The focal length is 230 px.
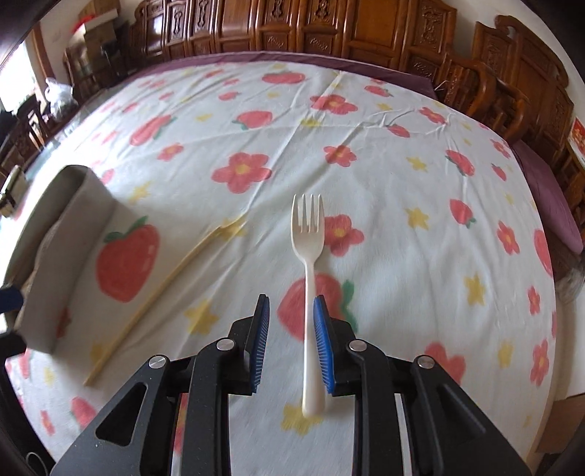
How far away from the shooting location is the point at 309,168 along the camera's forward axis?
7.97 inches

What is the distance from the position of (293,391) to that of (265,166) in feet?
0.616

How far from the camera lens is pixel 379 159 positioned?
8.31 inches

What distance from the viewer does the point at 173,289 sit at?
0.487 ft

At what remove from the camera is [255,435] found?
0.338ft

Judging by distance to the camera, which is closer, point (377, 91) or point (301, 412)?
point (301, 412)

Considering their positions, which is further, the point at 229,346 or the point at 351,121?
the point at 351,121

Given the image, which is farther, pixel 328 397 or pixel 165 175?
pixel 165 175

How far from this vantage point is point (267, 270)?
156 millimetres

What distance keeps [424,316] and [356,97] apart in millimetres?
317

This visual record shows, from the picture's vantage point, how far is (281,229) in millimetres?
171

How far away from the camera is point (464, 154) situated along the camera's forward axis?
230 mm

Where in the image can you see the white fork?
[308,278]

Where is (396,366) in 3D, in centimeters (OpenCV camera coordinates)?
(4.0, 4.5, 7.0)

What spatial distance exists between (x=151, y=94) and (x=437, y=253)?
59.0cm

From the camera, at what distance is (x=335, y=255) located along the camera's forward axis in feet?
0.528

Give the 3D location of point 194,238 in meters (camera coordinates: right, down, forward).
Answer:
(-0.077, -0.007, 0.169)
